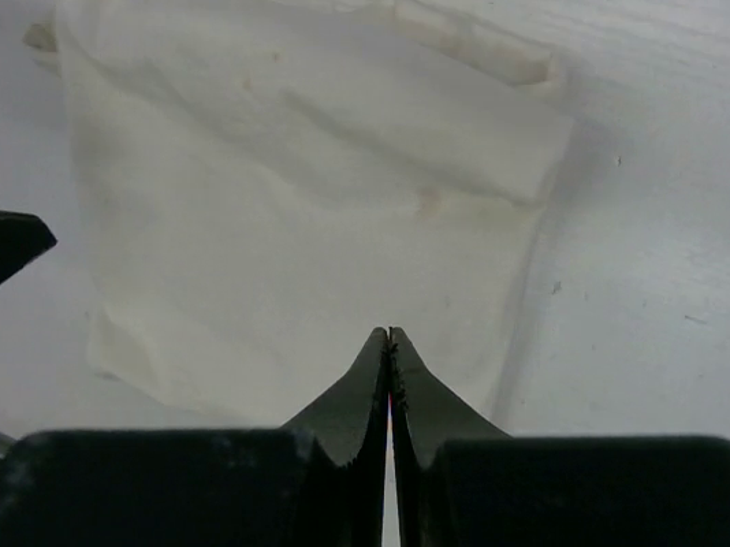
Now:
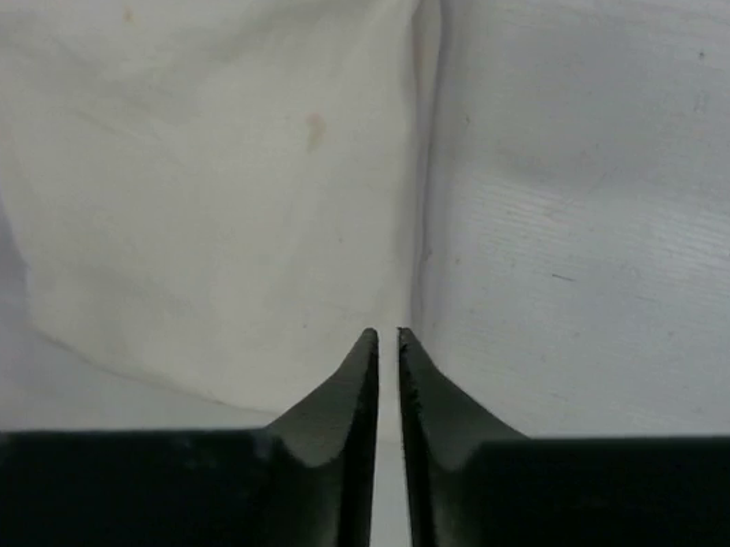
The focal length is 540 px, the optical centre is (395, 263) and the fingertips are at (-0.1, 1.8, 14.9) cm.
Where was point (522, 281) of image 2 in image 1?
[652, 320]
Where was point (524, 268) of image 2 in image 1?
[655, 308]
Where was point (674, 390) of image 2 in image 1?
out of view
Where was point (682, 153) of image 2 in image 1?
out of view
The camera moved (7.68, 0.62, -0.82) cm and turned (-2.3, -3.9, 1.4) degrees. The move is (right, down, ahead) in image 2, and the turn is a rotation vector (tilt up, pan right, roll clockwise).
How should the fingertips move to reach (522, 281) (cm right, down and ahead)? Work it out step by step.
Same point in image 1: (652, 320)
Lens distortion: small
Corrected for the turn = (652, 320) rotated by (2.3, 3.9, -1.4) degrees = (699, 293)
Disparity in x = 699 - 522 = 177 px
Pixels from centre = 699 - 395 = 304 px
Depth = (focal length * move right - pixels from centre * move ahead) / disparity = (540 * 7.68 - 304 * (-0.82)) / 177 = (4147.2 - (-249.28)) / 177 = 4396.48 / 177 = 24.8 cm
Right of the camera = (x - centre x) * depth / focal length = (522 - 395) * 24.8 / 540 = 5.8 cm
Down from the camera = (y - centre y) * depth / focal length = (281 - 263) * 24.8 / 540 = 0.8 cm
Offset = (right, down, depth) - fingertips = (5.8, 0.8, 24.8) - (-0.1, 1.8, 14.9) = (5.9, -1.0, 9.9) cm
Between the fingers? no
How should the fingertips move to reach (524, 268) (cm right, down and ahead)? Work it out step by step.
Same point in image 1: (655, 308)
Lens distortion: small
Corrected for the turn = (655, 308) rotated by (2.3, 3.9, -1.4) degrees = (702, 280)
Disparity in x = 702 - 524 = 178 px
Pixels from centre = 702 - 395 = 307 px
Depth = (focal length * move right - pixels from centre * move ahead) / disparity = (540 * 7.68 - 307 * (-0.82)) / 178 = (4147.2 - (-251.74)) / 178 = 4398.94 / 178 = 24.7 cm
Right of the camera = (x - centre x) * depth / focal length = (524 - 395) * 24.7 / 540 = 5.9 cm
Down from the camera = (y - centre y) * depth / focal length = (268 - 263) * 24.7 / 540 = 0.2 cm
Offset = (right, down, depth) - fingertips = (5.9, 0.2, 24.7) - (-0.1, 1.8, 14.9) = (6.0, -1.6, 9.8) cm
Between the fingers? no
